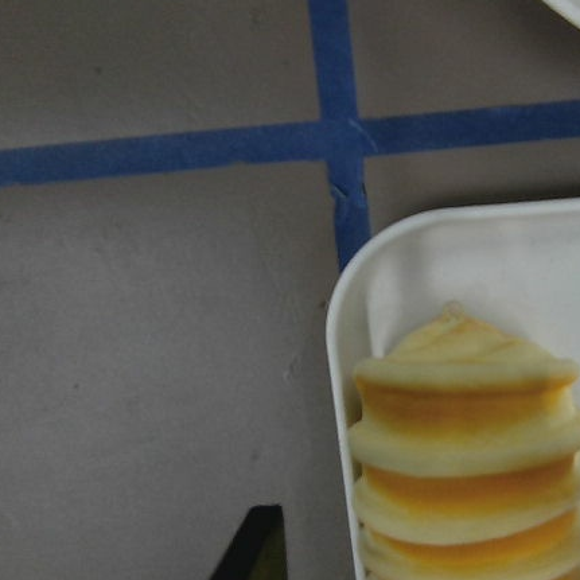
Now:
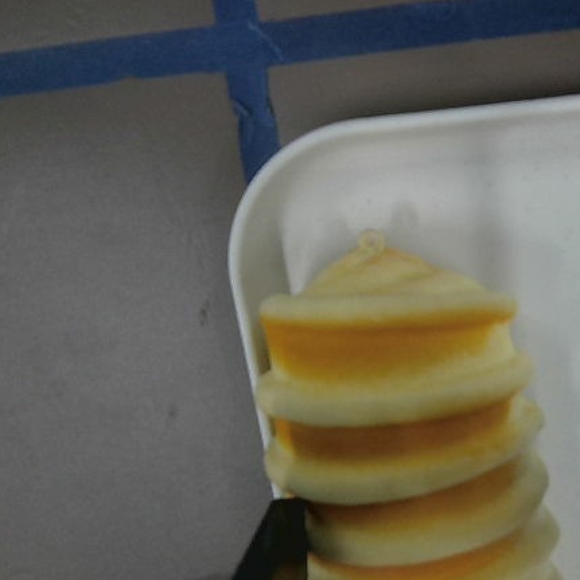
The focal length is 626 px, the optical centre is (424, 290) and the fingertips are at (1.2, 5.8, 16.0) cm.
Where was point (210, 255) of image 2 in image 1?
[302, 317]
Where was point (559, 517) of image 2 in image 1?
out of view
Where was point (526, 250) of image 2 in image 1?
[579, 318]
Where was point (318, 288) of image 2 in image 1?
[410, 354]
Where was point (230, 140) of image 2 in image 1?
[327, 219]
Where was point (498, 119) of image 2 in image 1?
[569, 212]
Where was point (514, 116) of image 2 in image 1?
out of view
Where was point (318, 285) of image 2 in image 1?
[409, 351]
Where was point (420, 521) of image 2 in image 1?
[498, 559]
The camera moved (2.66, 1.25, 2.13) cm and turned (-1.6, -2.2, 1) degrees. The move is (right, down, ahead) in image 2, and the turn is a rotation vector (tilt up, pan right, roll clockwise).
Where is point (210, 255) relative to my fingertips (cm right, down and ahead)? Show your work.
Same point in image 1: (302, 317)
Lens distortion: small
Without the rotation = (302, 317) rotated by (1.6, 2.2, -1) degrees = (327, 301)
Shift in x = 327 - 210 = 117 px
Pixels from centre = 327 - 424 = -97 px
Depth = (focal length * move right - pixels from centre * move ahead) / shift = (626 * 2.66 - (-97) * 2.13) / 117 = (1665.16 - (-206.61)) / 117 = 1871.77 / 117 = 16.0 cm
Right of the camera = (x - centre x) * depth / focal length = (210 - 424) * 16.0 / 626 = -5.5 cm
Down from the camera = (y - centre y) * depth / focal length = (255 - 290) * 16.0 / 626 = -0.9 cm
Offset = (right, down, depth) - fingertips = (-5.5, -0.9, 16.0) - (1.2, 5.8, 16.0) = (-6.7, -6.7, 0.0) cm
Is that point where the fingertips would close? no
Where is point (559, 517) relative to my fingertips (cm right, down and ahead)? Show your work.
Same point in image 1: out of view, so can't triangulate
Estimated depth: about 18.2 cm
Right of the camera = (x - centre x) * depth / focal length = (559 - 424) * 18.2 / 626 = 3.9 cm
Down from the camera = (y - centre y) * depth / focal length = (517 - 290) * 18.2 / 626 = 6.6 cm
Offset = (right, down, depth) - fingertips = (3.9, 6.6, 18.2) - (1.2, 5.8, 16.0) = (2.7, 0.8, 2.2) cm
Is that point where the fingertips would close? no
